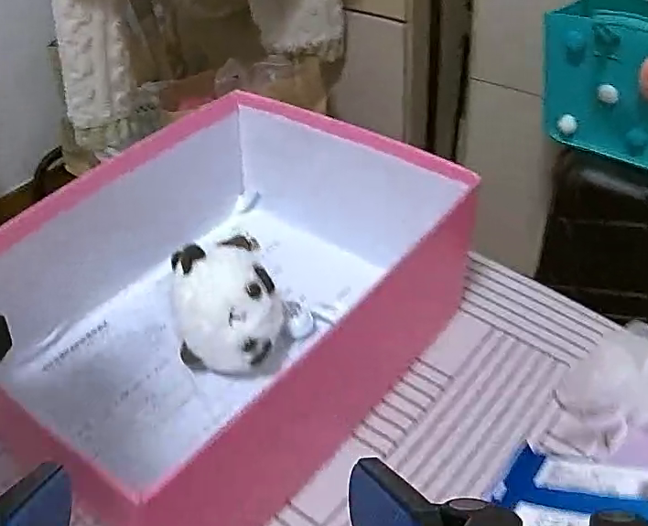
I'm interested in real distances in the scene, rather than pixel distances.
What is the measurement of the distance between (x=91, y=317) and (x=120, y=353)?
40mm

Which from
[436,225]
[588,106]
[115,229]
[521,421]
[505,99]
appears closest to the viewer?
[436,225]

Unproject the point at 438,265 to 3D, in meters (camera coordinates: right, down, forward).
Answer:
(0.068, 0.001, 0.400)

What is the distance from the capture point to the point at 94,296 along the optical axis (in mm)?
455

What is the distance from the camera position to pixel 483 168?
121.6 centimetres

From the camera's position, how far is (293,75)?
1.24m

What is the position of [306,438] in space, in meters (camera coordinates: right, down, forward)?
(-0.008, 0.089, 0.340)

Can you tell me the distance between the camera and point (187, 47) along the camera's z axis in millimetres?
1529

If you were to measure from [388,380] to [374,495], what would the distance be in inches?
11.22

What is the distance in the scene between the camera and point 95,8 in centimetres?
95.1

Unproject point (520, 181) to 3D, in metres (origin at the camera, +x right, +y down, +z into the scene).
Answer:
(0.355, -0.148, 1.188)

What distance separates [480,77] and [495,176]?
0.614ft

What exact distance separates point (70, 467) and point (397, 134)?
1235 mm

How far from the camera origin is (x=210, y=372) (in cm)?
42.4

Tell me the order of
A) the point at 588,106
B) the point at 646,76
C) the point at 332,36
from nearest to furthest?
the point at 646,76
the point at 588,106
the point at 332,36

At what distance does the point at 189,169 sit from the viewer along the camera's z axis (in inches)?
19.25

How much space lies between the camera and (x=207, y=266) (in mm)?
399

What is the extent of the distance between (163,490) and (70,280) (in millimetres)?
225

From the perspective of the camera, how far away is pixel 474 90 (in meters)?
1.14

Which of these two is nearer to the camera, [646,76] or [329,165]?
[329,165]

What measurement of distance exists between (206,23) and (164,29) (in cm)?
13.4

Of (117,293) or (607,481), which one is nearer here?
(607,481)

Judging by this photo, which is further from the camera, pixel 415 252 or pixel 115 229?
pixel 115 229
